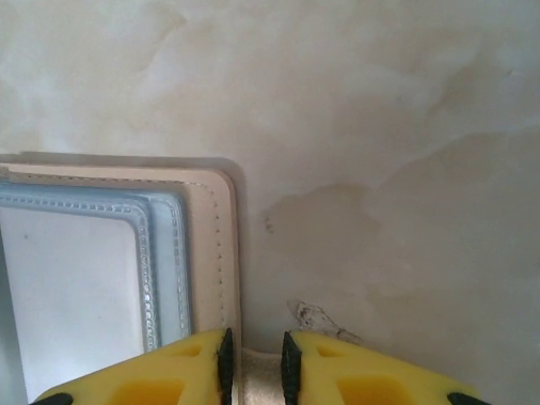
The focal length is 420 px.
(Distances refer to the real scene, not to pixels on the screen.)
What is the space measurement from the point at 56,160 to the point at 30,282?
0.03 meters

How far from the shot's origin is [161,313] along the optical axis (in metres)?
0.10

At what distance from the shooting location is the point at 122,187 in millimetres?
94

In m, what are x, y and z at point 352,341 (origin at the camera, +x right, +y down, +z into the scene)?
(0.017, 0.029, 0.089)

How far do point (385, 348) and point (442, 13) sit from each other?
0.06 m

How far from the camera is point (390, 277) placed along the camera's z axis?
83 mm

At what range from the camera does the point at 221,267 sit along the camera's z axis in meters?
0.09

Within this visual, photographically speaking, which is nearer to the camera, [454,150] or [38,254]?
[454,150]

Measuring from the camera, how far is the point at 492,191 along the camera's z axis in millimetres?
74

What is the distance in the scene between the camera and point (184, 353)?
0.08 m

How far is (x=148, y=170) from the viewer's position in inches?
3.63

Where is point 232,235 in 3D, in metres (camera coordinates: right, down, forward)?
(-0.008, 0.007, 0.089)

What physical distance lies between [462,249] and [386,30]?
42mm

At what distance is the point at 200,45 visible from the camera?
0.08 m

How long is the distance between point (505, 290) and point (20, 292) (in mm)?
109

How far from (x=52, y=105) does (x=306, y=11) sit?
6.3 cm

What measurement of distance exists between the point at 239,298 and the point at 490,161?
57 mm

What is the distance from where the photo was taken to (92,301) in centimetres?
9.9

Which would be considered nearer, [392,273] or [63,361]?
[392,273]

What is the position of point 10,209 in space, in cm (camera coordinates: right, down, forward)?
(-6.3, 0.2, 9.9)
